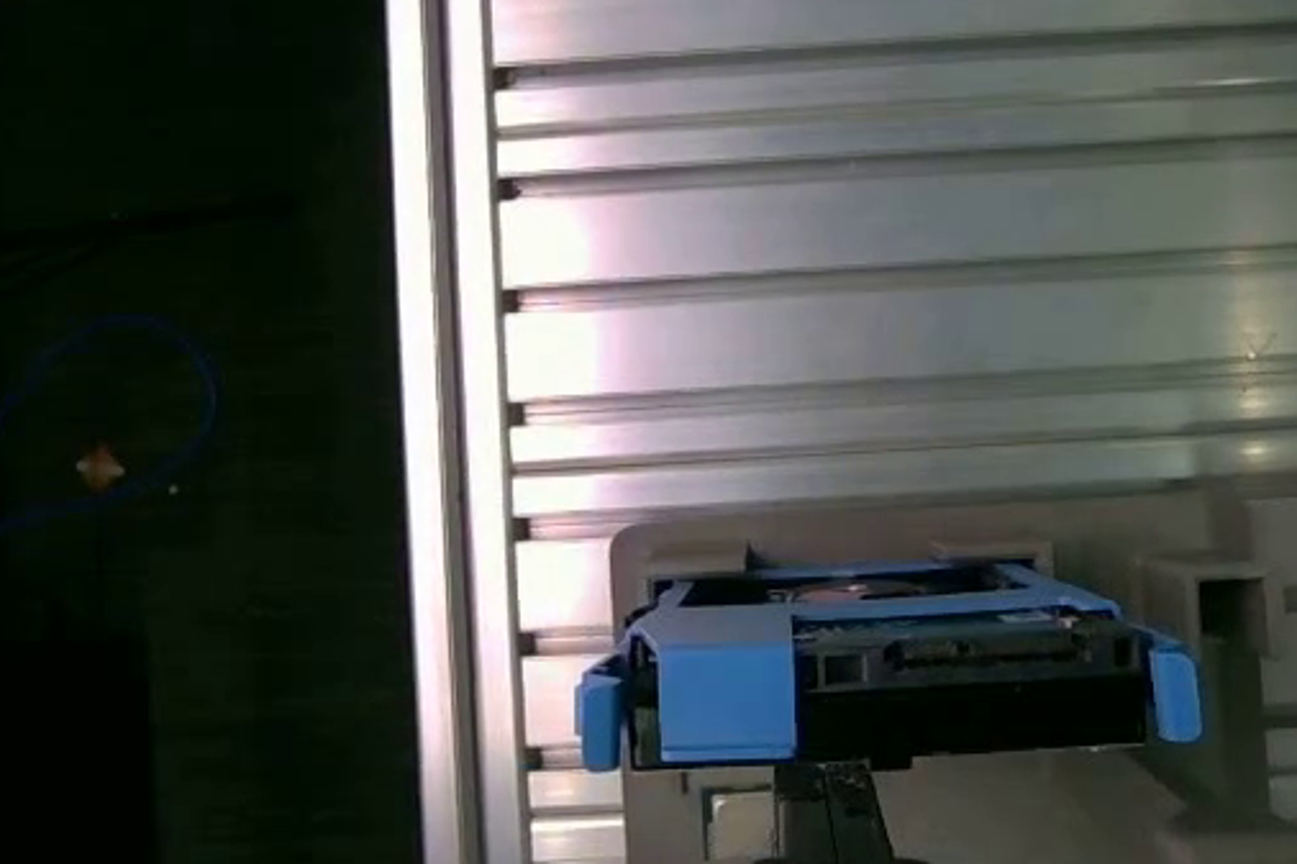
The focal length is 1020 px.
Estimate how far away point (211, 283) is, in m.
1.160
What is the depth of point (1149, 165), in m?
0.354
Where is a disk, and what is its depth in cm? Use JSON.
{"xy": [883, 667], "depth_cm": 19.6}
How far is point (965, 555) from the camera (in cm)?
30.9
